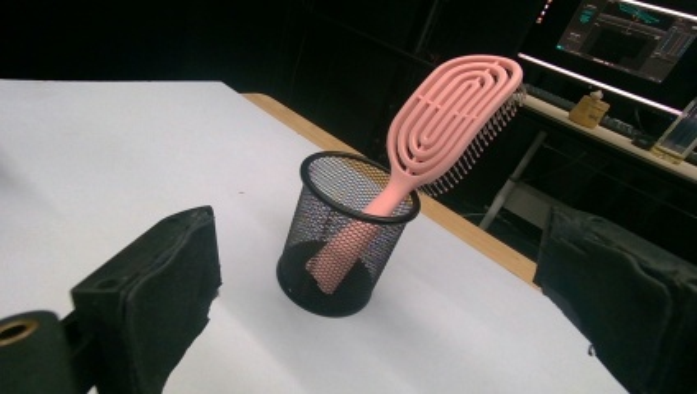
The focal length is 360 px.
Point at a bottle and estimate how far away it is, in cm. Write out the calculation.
Location: (587, 114)
Edges: (581, 101), (601, 118)
Size in the image = √((601 - 581)² + (118 - 101)²) = 26 px
Actual size ≈ 7.8 cm
Distance = focal length · actual size / size in the image = 360 · 7.8 / 26 = 108.0 cm
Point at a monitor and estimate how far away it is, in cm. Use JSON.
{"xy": [618, 45], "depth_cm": 126.2}
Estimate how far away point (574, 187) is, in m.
1.53
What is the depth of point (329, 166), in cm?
28.2
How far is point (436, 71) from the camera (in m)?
0.28
